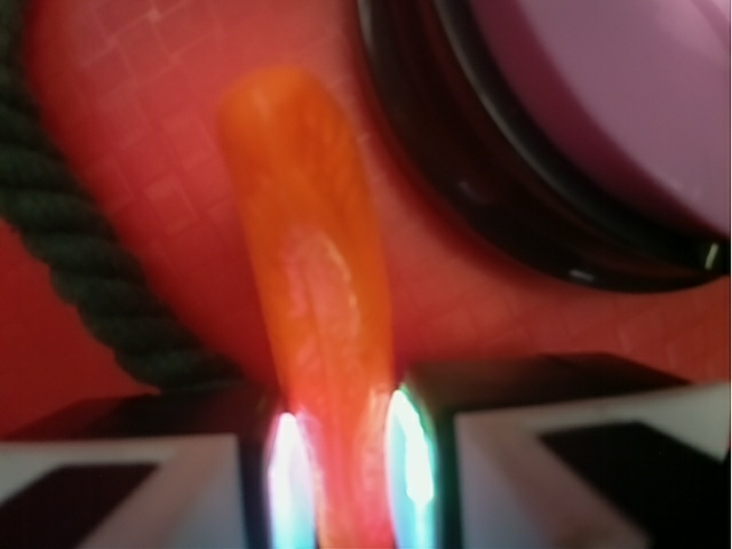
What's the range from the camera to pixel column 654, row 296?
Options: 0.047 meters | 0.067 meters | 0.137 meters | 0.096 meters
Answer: 0.067 meters
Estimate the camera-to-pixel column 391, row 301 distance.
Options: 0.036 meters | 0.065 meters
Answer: 0.065 meters
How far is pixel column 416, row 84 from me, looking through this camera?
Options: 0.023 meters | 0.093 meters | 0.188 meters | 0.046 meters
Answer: 0.046 meters
